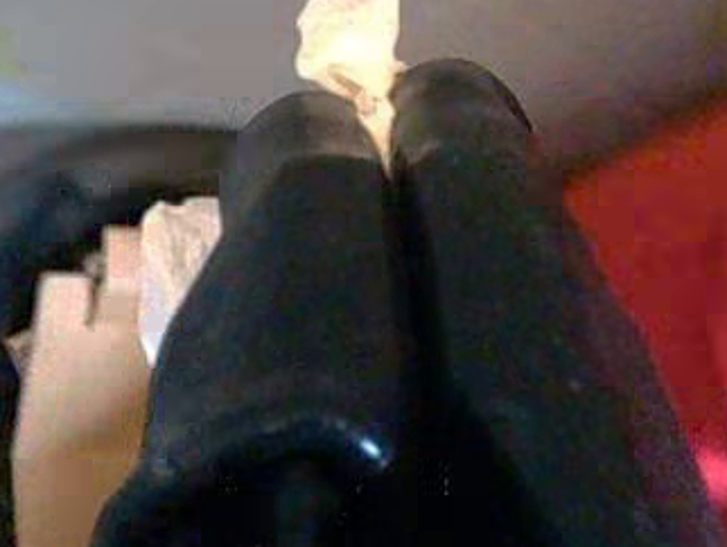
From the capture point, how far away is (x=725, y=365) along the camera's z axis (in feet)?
0.835

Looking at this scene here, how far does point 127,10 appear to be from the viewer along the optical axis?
0.264 meters

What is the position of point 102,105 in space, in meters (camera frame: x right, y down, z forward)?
(-0.103, -0.067, 0.353)

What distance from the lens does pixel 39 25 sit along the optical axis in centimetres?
27.8

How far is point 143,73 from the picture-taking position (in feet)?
1.043

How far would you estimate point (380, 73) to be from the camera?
11.2cm

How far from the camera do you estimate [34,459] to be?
522 mm

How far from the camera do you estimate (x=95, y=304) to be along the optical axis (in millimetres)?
486

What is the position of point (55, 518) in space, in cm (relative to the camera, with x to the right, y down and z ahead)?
(-17.4, 13.7, 52.2)

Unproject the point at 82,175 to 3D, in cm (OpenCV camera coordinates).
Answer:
(-13.2, -4.6, 42.1)

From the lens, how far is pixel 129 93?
0.340m

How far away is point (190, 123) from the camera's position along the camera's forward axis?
14.73 inches
